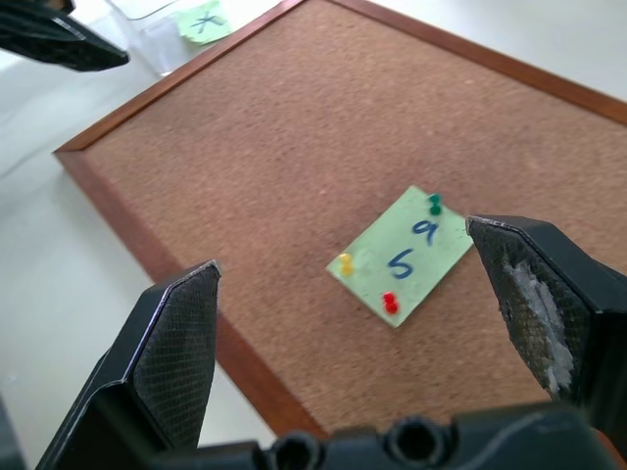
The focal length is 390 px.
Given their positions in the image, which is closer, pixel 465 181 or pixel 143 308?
pixel 143 308

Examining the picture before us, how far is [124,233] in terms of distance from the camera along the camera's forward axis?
0.837 ft

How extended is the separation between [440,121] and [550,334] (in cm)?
23.3

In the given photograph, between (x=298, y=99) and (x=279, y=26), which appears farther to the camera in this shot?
(x=279, y=26)

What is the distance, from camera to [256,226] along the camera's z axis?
0.812 ft

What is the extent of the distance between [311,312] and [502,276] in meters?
0.136

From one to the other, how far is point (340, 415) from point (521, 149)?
20.3 cm

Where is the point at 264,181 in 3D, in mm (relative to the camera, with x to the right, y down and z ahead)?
(-31, -37, 267)

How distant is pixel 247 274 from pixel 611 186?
225 mm

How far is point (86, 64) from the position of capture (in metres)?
0.212

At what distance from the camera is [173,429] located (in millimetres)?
68

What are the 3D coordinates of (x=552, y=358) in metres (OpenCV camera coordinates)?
(0.044, 0.023, 0.070)

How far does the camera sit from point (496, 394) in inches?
7.00

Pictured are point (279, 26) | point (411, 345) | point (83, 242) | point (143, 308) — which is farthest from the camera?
point (279, 26)

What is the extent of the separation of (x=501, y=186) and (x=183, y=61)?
11.79 inches

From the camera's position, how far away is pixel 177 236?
251 mm

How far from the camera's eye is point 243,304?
0.720 feet

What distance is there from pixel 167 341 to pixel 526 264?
0.071m

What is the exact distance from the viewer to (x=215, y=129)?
11.87 inches

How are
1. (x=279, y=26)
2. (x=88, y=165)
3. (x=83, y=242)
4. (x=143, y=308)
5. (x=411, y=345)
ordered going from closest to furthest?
(x=143, y=308), (x=411, y=345), (x=83, y=242), (x=88, y=165), (x=279, y=26)

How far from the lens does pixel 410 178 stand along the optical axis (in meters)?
0.251

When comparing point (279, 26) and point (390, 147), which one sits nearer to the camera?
point (390, 147)

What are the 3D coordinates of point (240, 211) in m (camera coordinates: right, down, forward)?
(-0.046, -0.016, 0.256)
